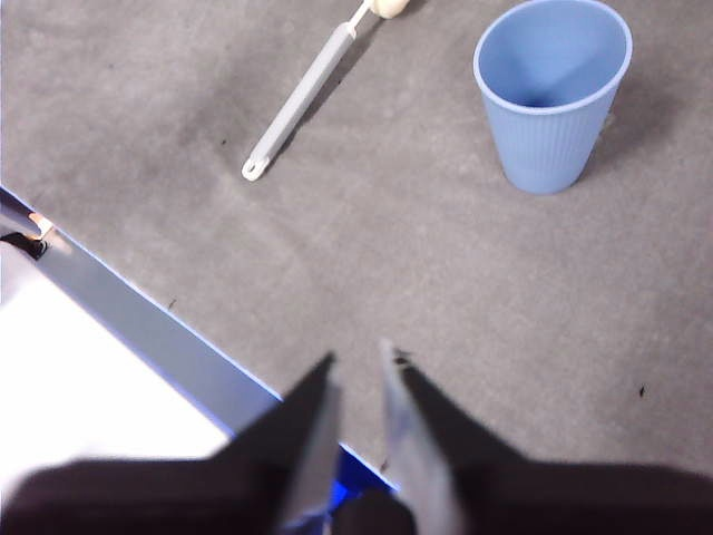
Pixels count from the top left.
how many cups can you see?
there's one cup.
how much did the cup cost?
i can't tell the cup's price from a photo.
The spot at (142, 59) closer than 40 centimeters to the lens?
no
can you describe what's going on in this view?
a light blue ribbed cup stands on a mottled grey surface, with a thin tool with a pale grey handle lying near the top edge. a bright white and silvery object with a straight edge fills the lower left, and the blurry dark gripper fingers show at the bottom.
How far are the ribbed blue plastic cup seen at (553, 91) and the spot at (683, 315) from each other, in cm? Number only.
16.5
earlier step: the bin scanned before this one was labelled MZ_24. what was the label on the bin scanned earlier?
the bin was labelled MZ_24.
From the camera's point of view, is the ribbed blue plastic cup seen at (553, 91) more than 20 centimeters away?
yes
